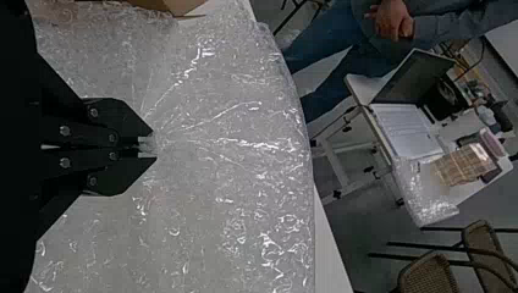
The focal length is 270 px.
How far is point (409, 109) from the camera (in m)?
1.140
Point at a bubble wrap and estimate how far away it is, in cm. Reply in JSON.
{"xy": [430, 209], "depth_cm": 83.9}
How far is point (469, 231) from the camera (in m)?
1.482
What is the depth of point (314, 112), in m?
1.387
